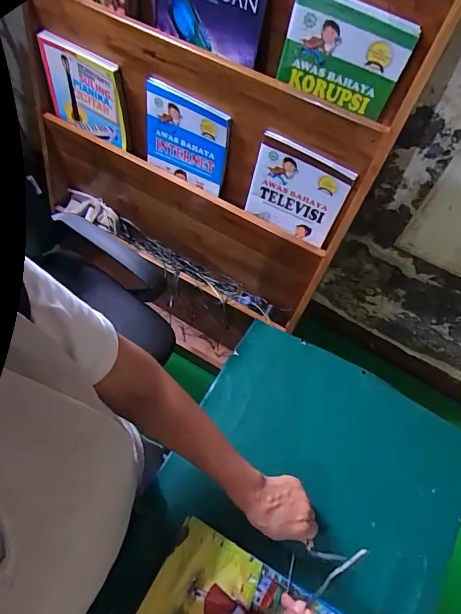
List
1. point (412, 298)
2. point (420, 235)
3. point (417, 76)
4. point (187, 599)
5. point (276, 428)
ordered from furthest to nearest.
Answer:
point (412, 298)
point (420, 235)
point (276, 428)
point (417, 76)
point (187, 599)

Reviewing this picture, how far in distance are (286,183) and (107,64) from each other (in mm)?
459

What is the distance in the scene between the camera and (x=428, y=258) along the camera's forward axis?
967 millimetres

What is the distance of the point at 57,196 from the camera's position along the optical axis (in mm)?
1207

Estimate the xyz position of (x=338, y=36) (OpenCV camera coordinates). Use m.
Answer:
(0.172, -0.432, 0.625)

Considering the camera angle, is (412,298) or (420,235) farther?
(412,298)

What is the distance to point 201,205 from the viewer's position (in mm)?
942

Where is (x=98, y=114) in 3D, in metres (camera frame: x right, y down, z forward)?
(-0.319, -0.465, 0.948)

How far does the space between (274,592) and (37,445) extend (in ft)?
1.308

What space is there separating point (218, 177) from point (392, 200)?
0.402 m

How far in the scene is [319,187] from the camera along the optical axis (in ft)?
2.608

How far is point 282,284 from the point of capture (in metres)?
1.079

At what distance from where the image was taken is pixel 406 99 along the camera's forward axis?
0.594m

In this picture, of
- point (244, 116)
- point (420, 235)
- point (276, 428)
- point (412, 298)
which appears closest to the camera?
point (276, 428)

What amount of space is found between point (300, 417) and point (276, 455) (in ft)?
0.251

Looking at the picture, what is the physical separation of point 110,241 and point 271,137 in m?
0.402

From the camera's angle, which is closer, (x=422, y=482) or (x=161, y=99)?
(x=422, y=482)

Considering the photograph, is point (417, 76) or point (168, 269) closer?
point (417, 76)

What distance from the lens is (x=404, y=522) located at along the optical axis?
591 mm

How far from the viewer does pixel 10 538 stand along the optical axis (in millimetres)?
244

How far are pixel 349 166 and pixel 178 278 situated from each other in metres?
0.572

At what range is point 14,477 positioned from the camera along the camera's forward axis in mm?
249

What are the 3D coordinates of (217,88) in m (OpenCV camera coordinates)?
(-0.025, -0.415, 0.744)
